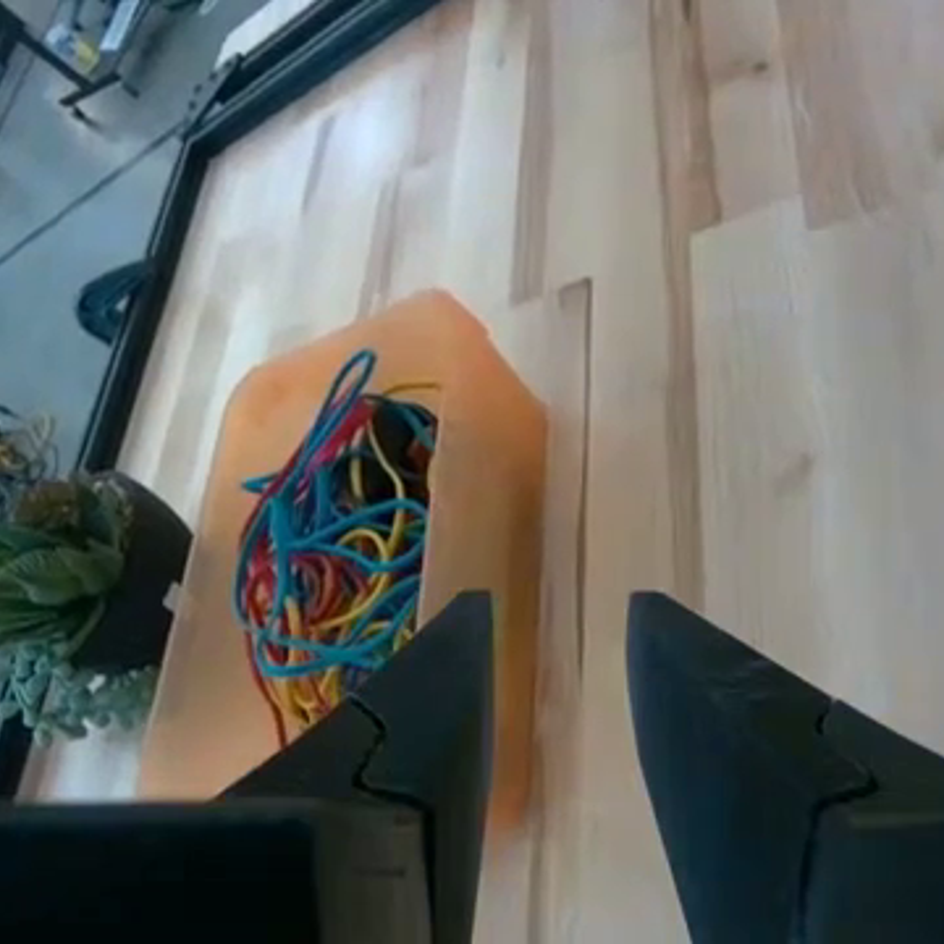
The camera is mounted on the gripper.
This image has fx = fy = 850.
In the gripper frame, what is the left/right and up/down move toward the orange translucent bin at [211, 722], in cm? To line the gripper up with the orange translucent bin at [211, 722] in its own frame, it should move 11.3 centimetres left and 13.8 centimetres down.
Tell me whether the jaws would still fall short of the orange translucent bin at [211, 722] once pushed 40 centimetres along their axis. no
